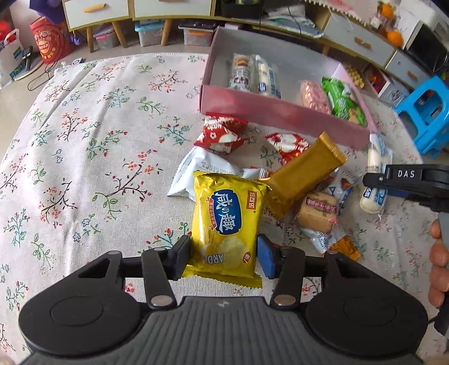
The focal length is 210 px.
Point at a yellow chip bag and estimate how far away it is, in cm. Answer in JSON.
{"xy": [229, 202], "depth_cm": 14.0}
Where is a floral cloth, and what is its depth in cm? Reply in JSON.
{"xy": [91, 161], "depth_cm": 19.6}
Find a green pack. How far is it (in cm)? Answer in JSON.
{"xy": [345, 105], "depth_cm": 24.4}
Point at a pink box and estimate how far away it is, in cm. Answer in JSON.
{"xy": [297, 62], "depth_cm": 32.6}
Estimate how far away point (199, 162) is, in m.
0.195
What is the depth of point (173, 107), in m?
0.242
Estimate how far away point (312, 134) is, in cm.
25.1
